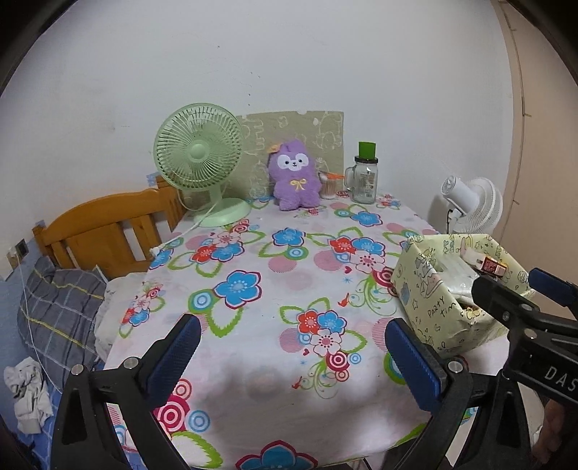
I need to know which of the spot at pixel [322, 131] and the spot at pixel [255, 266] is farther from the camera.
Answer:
I think the spot at pixel [322, 131].
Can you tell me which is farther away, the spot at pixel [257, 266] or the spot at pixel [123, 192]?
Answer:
The spot at pixel [123, 192] is farther.
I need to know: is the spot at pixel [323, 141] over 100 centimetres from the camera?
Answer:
no
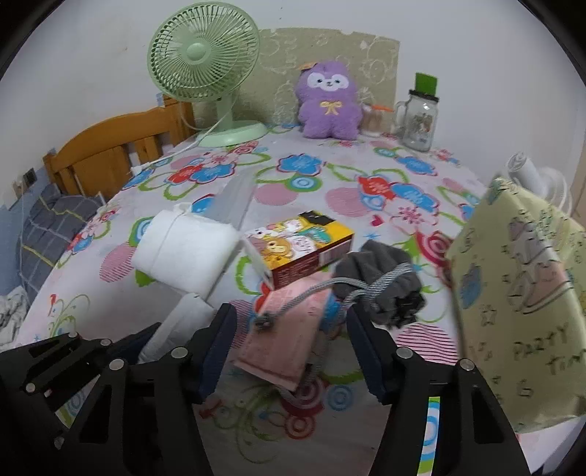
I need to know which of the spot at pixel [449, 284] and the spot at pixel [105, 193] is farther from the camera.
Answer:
I think the spot at pixel [105, 193].
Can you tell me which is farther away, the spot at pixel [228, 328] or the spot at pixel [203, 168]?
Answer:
The spot at pixel [203, 168] is farther.
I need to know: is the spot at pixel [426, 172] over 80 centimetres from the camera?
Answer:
no
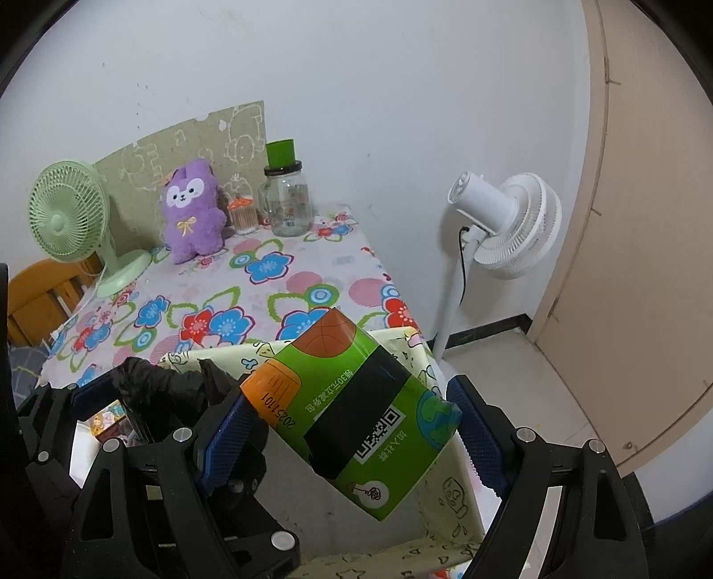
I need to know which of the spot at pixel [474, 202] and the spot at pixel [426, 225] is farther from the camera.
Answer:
I think the spot at pixel [426, 225].
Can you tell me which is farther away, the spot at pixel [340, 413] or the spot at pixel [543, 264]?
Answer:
The spot at pixel [543, 264] is farther.
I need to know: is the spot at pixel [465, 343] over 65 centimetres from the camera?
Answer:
yes
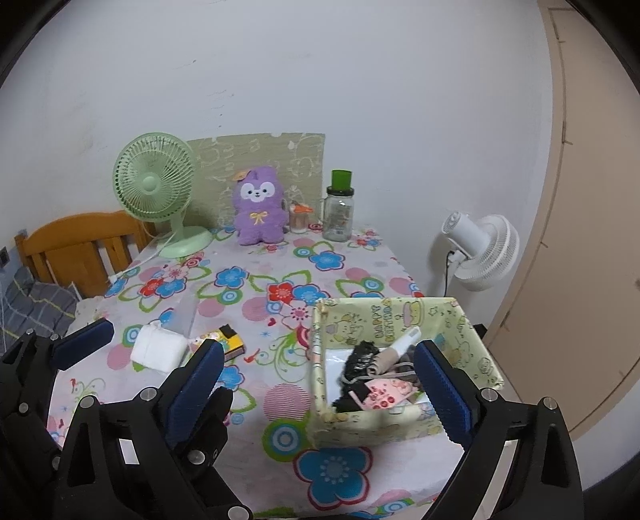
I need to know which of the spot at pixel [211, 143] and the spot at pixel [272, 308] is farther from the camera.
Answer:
I think the spot at pixel [211, 143].
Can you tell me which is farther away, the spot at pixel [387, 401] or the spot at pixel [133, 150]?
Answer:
The spot at pixel [133, 150] is farther.
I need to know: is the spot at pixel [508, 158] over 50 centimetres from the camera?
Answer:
yes
